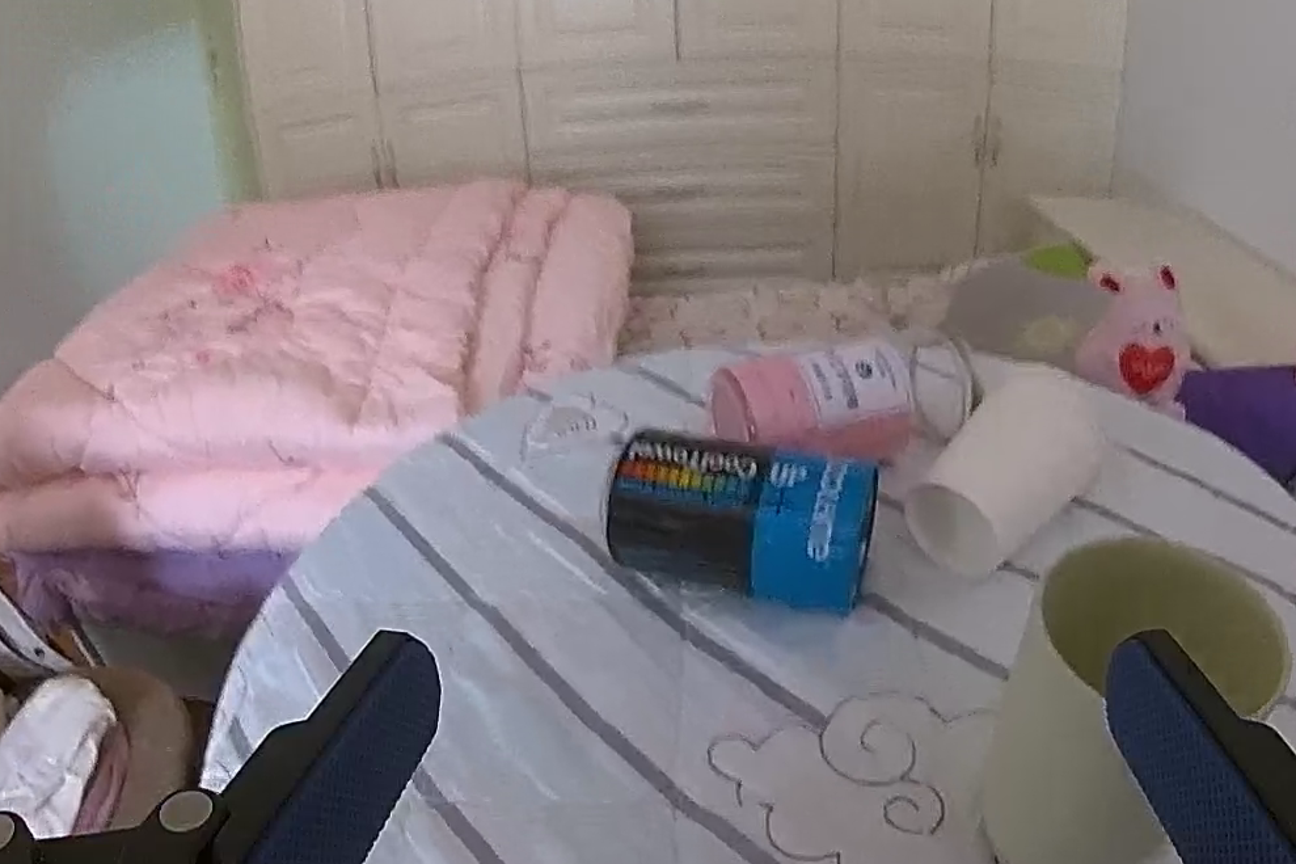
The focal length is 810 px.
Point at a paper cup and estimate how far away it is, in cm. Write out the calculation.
Location: (1029, 449)
Opposite edges: (964, 424), (1049, 519)
Apparent size = sqrt((1049 - 964)**2 + (519 - 424)**2) = 127 px
Actual size ~ 5.9 cm
Distance = focal length * actual size / apparent size = 810 * 5.9 / 127 = 37.6 cm
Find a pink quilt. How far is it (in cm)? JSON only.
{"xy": [257, 378], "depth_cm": 80.8}
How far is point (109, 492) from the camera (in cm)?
76.8
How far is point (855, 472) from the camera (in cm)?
32.4
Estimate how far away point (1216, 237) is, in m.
1.543
